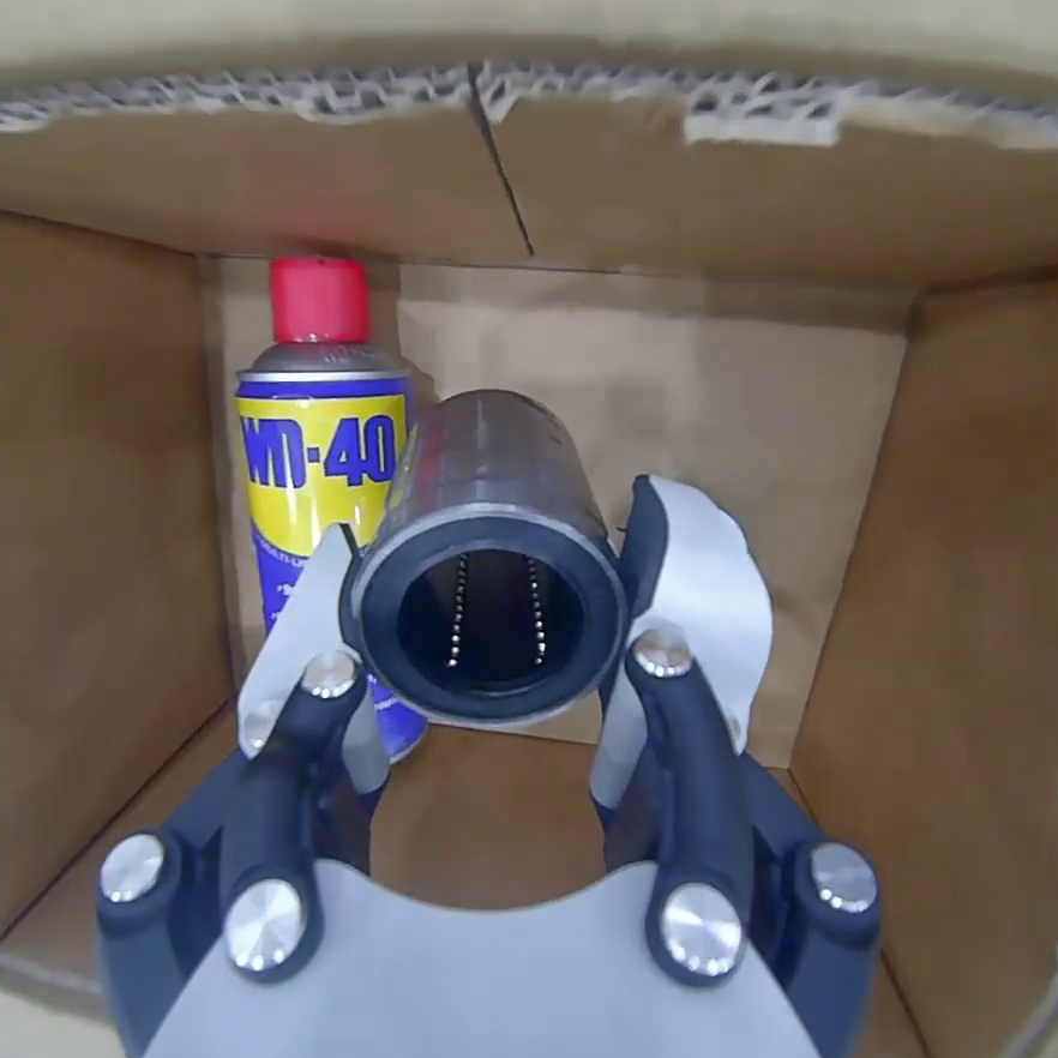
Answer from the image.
Suppose a half-photo thumbnail must exclude the part of the cardboard box at (999, 463). Which half, left or right, should it show?
Answer: left
From the camera's view, is the claim 'the red cap at (317, 296) is not right of the hollow metal cylinder at (487, 608)' mistaken?
Answer: no
If this photo were turned upside down, would the red cap at (317, 296) show up to the right or left of the hollow metal cylinder at (487, 608)?
Answer: right
Would an on-camera flash light the red cap at (317, 296) less strongly than the hollow metal cylinder at (487, 608)?
Answer: yes
